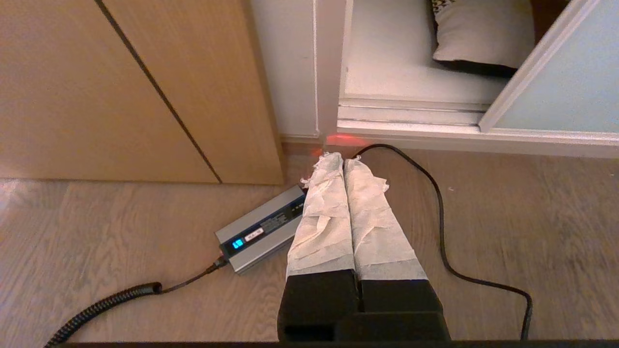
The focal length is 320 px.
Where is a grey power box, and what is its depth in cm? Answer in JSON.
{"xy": [261, 232], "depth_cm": 69.5}
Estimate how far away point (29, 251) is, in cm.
74.2
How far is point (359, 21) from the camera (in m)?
0.932
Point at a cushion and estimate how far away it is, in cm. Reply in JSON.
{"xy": [484, 27], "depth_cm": 74.3}
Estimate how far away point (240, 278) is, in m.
0.701
